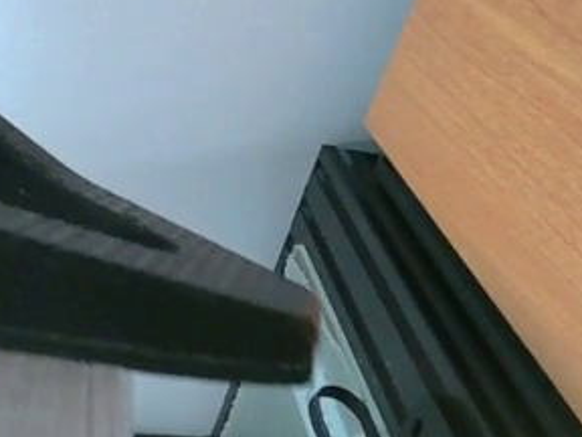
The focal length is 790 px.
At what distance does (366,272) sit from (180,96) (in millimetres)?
150

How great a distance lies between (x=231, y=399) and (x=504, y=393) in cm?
31.9

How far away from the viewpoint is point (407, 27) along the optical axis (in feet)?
1.410

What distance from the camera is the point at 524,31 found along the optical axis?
0.338 m

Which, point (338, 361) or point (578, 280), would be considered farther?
point (338, 361)

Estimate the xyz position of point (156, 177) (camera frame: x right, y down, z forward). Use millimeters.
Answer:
(-86, -26, 497)

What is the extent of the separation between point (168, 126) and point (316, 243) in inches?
4.65

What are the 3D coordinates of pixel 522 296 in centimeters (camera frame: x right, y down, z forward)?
(8.6, 3.0, 31.4)

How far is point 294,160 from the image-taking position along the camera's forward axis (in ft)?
1.696

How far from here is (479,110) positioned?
360 mm

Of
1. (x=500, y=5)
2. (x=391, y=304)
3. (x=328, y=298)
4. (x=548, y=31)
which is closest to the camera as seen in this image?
(x=548, y=31)

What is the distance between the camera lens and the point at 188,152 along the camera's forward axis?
493 mm

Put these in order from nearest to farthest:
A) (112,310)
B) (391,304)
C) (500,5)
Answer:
(112,310), (500,5), (391,304)

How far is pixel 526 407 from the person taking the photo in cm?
32.2

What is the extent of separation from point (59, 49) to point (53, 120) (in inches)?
1.74

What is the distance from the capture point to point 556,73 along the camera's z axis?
31.6cm

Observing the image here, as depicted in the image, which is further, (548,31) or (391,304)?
(391,304)

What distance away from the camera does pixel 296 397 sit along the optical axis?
510 millimetres

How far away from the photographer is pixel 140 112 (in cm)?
46.8

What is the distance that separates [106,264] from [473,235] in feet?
0.984

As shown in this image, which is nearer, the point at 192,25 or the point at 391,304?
the point at 391,304

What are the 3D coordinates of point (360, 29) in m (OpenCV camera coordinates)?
(0.039, -0.110, 0.475)

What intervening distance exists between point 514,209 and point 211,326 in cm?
27.6
